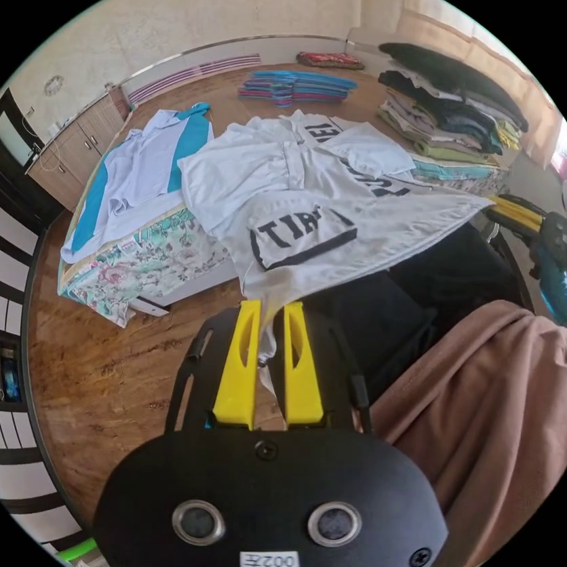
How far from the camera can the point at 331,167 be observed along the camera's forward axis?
35.2 cm

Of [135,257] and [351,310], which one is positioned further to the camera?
[135,257]

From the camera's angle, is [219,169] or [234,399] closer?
[234,399]

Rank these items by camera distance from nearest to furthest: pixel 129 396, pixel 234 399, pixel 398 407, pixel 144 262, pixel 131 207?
pixel 234 399, pixel 398 407, pixel 131 207, pixel 144 262, pixel 129 396

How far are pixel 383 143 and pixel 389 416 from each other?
0.60 metres

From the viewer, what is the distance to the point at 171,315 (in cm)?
79.8

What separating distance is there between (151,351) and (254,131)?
965 mm

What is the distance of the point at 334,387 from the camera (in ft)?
0.22

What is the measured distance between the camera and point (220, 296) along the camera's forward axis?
828 mm

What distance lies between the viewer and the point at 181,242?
0.41m

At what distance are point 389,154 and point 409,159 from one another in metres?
0.08

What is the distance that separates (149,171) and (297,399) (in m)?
0.62

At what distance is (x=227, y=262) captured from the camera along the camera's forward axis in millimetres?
598

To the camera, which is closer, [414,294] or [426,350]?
[426,350]

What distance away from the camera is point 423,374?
0.12m

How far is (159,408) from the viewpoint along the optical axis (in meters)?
0.63

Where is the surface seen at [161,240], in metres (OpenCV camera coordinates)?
(-0.278, -0.104, 0.380)

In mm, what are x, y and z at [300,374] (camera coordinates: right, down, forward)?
(7, 37, 72)

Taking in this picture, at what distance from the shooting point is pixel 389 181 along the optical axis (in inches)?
12.86

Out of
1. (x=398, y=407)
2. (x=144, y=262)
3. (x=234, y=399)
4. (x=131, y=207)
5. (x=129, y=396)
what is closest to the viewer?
(x=234, y=399)

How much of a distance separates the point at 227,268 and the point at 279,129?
0.46 meters

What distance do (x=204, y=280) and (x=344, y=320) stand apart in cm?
58.4

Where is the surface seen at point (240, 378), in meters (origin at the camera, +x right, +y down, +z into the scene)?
(-0.017, 0.038, 0.069)
